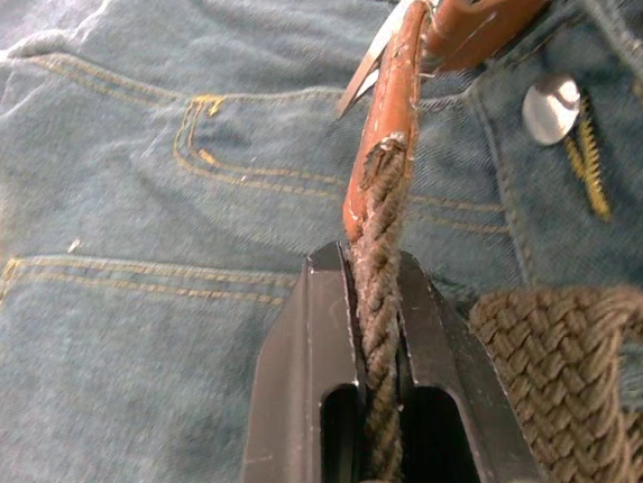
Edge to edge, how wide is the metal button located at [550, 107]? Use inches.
About 0.5 in.
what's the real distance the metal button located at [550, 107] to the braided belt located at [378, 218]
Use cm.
About 7.4 cm.
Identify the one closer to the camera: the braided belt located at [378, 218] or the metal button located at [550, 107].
The braided belt.
